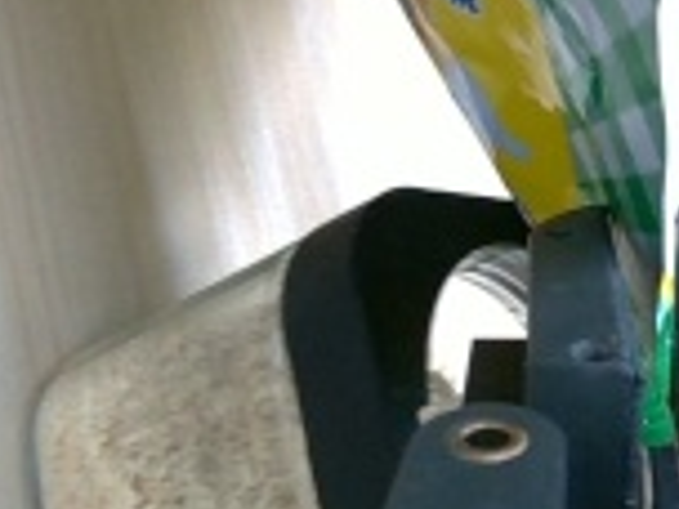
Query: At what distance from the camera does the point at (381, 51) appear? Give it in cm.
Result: 29.5 cm
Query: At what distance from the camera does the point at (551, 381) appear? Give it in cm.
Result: 7.5 cm
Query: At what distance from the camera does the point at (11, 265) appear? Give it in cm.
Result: 18.9 cm
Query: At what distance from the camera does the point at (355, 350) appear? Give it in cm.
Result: 12.3 cm
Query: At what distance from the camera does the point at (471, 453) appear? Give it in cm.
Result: 6.9 cm
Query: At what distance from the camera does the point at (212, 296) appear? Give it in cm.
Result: 15.3 cm
